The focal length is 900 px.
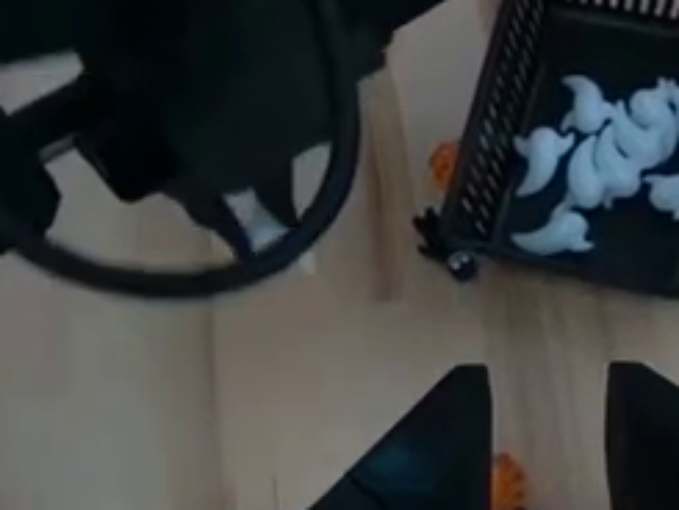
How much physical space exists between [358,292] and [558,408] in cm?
9.7

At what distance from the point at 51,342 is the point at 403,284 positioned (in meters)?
0.15

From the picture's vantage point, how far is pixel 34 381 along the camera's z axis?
1.339 ft

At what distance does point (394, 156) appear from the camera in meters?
0.41

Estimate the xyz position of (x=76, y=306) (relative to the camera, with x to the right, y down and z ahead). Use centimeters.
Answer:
(-11.3, 2.2, 41.5)

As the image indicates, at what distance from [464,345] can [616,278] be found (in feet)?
0.25

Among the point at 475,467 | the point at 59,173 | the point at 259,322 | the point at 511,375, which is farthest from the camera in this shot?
the point at 59,173

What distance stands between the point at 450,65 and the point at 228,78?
204 millimetres

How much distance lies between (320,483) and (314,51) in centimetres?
19.4

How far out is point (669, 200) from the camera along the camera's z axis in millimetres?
365

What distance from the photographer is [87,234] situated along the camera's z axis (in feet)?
1.40

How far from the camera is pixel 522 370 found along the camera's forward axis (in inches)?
14.50

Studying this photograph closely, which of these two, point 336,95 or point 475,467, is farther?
point 336,95

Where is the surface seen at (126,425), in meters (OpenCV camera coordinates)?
(-0.087, 0.071, 0.394)

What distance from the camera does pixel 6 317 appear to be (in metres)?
0.42

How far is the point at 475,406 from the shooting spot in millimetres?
93

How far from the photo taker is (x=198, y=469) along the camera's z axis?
0.38m

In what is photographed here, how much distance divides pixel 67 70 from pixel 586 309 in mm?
269

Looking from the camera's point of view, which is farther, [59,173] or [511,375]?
[59,173]

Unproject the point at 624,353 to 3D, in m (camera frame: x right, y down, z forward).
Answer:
(0.117, 0.040, 0.362)

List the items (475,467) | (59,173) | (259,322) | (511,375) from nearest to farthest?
1. (475,467)
2. (511,375)
3. (259,322)
4. (59,173)

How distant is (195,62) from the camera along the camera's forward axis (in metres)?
0.23

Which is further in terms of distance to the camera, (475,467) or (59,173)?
(59,173)
